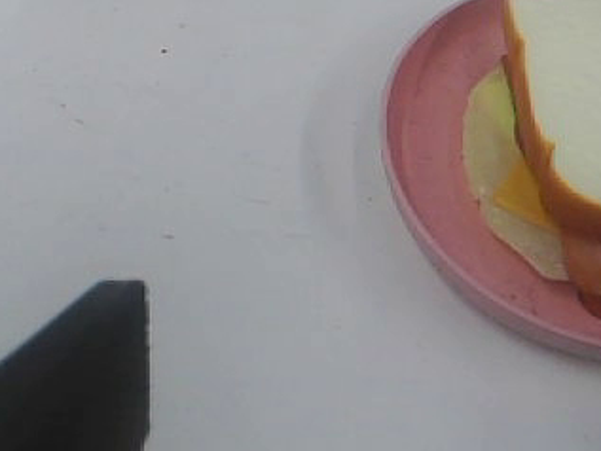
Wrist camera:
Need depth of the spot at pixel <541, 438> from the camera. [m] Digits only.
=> 0.370
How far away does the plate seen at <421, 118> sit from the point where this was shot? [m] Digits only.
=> 0.444
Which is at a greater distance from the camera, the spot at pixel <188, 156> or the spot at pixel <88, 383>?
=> spot at pixel <188, 156>
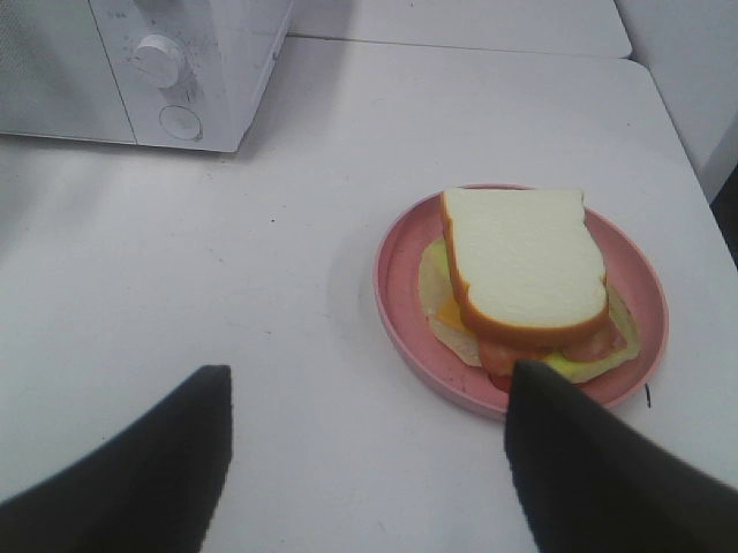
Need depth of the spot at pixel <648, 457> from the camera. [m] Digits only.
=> 0.082
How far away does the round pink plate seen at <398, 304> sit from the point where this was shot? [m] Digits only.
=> 0.429
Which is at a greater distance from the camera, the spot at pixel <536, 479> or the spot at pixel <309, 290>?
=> spot at pixel <309, 290>
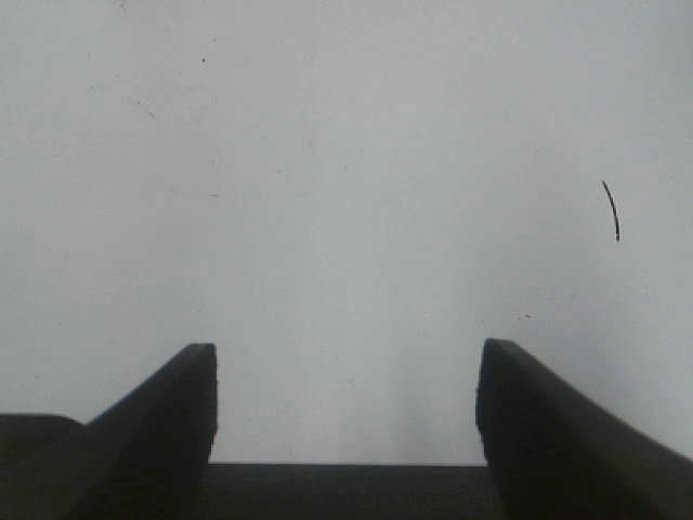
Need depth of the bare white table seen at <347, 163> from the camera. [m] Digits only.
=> 0.369
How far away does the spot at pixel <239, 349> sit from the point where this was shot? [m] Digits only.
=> 0.325
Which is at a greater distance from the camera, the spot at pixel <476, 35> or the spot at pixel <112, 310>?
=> spot at pixel <476, 35>
